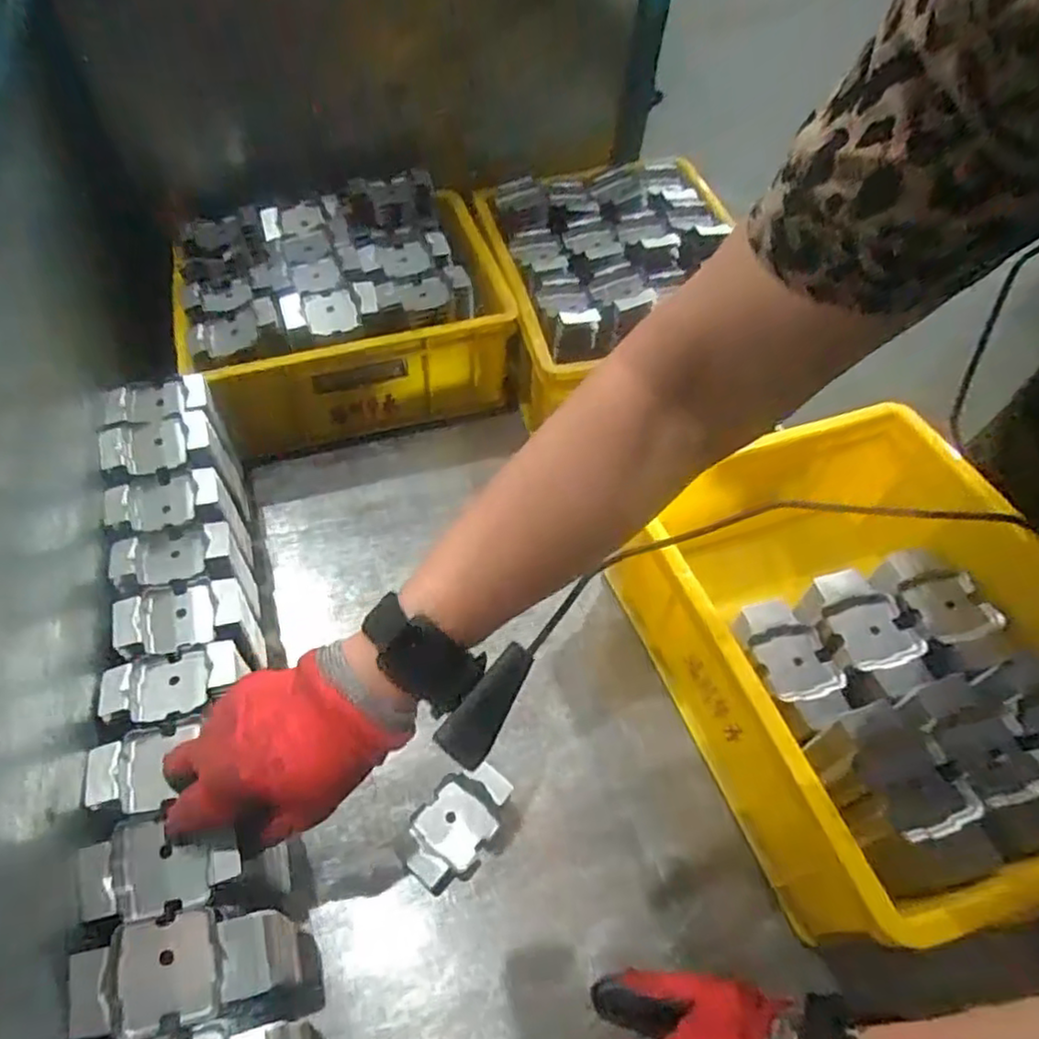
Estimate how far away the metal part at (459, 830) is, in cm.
49.5
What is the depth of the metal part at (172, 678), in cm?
46.2
